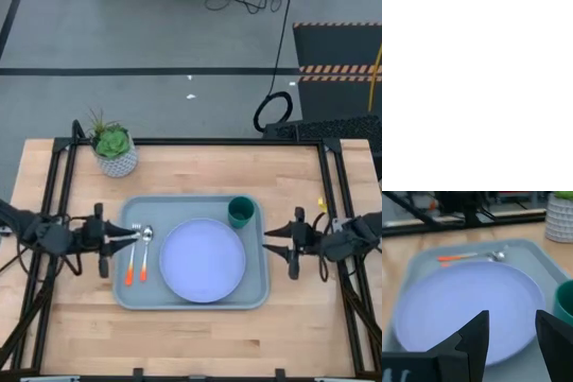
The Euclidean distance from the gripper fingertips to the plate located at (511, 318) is one hundred ninety-five millimetres.
